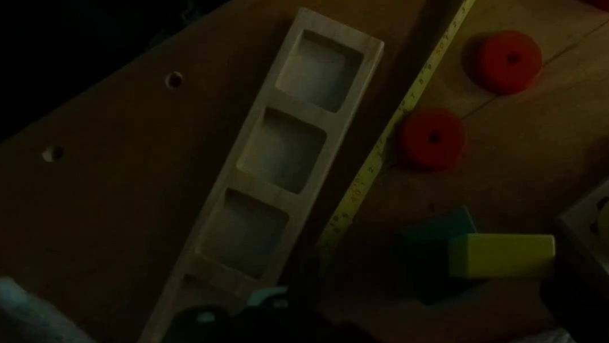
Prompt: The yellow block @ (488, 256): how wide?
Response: 0.016 meters

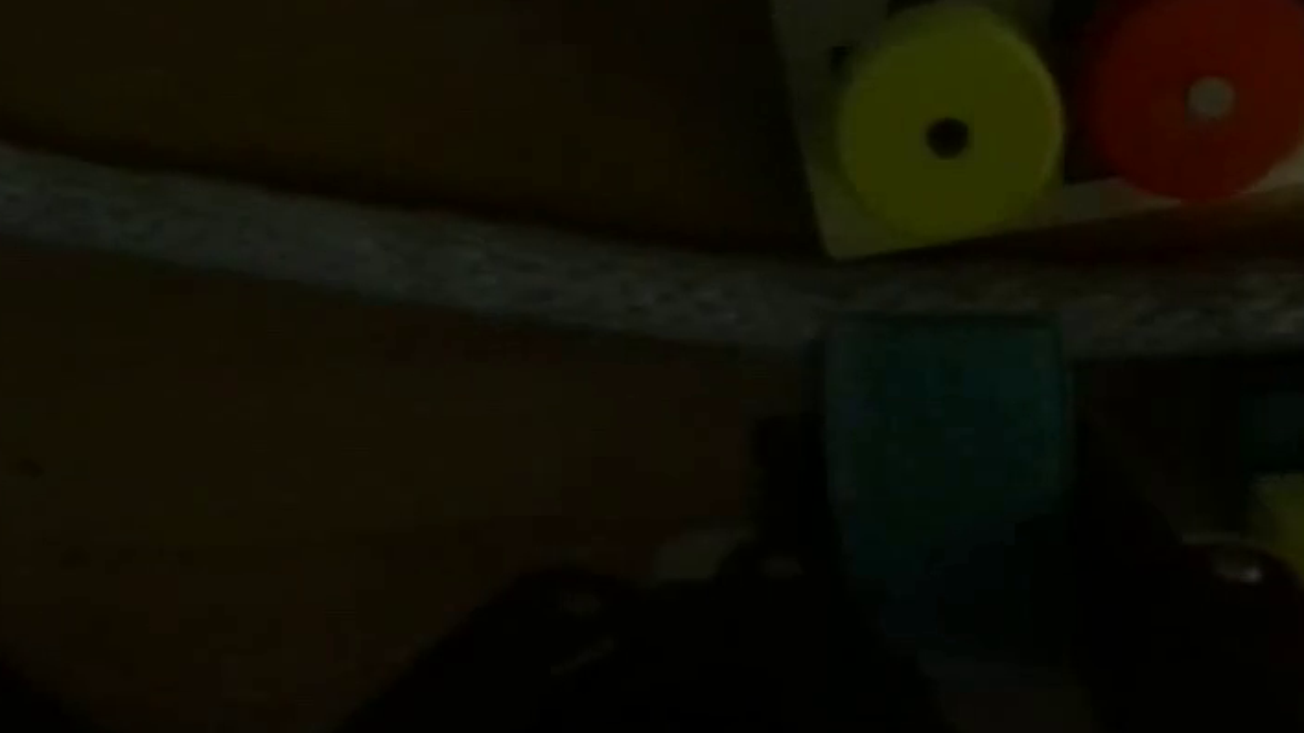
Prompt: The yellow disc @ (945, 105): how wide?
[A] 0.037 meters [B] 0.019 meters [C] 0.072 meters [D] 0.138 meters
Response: A

